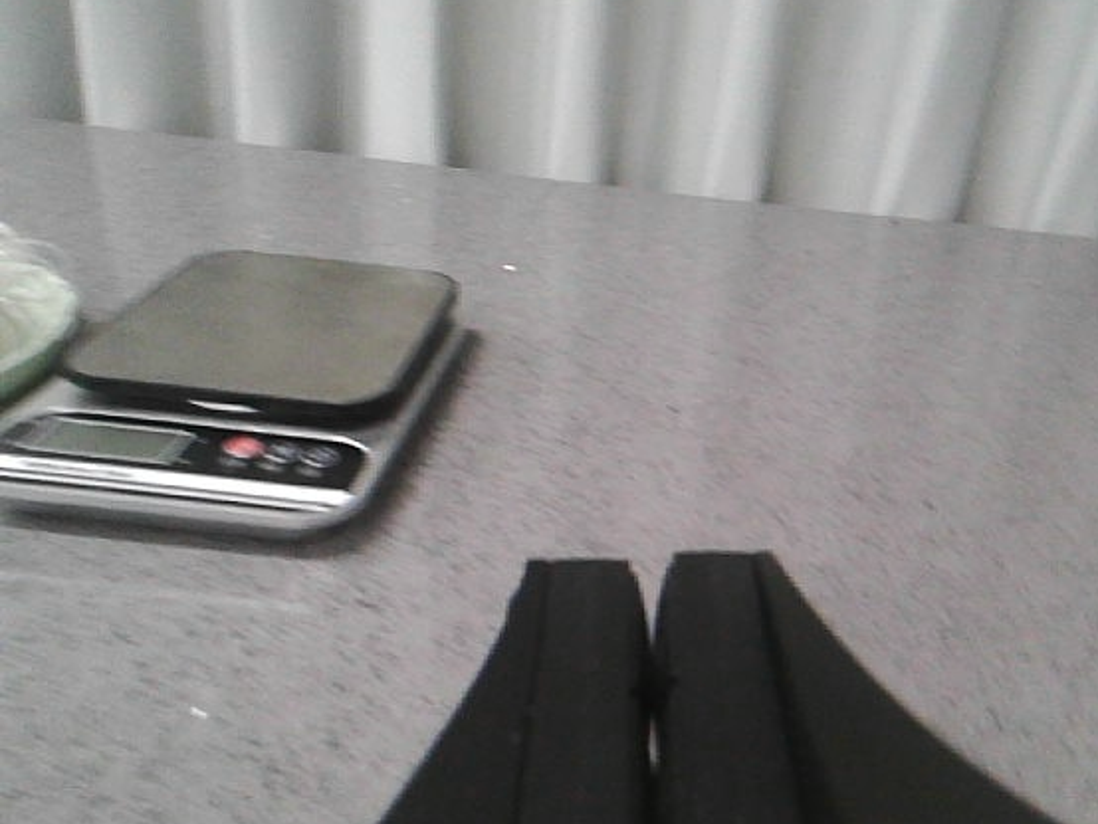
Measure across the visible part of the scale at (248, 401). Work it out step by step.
Actual size ≈ 14.1 cm
Edges: (62, 371), (422, 413)
Size in the image = sqrt((422 - 62)^2 + (413 - 371)^2) = 362 px
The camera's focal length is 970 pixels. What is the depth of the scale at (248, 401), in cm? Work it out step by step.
Depth = focal length * actual size / size in the image = 970 * 14.1 / 362 = 37.8 cm
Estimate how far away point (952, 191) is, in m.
0.78
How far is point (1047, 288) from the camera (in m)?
0.67
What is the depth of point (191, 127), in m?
0.85
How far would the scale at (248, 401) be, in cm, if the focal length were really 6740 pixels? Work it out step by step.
Depth = focal length * actual size / size in the image = 6740 * 14.1 / 362 = 262.5 cm
